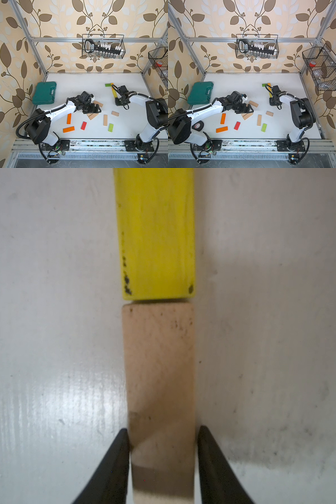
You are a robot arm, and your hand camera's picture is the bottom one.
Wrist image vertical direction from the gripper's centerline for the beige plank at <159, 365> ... up
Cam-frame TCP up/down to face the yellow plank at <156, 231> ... up
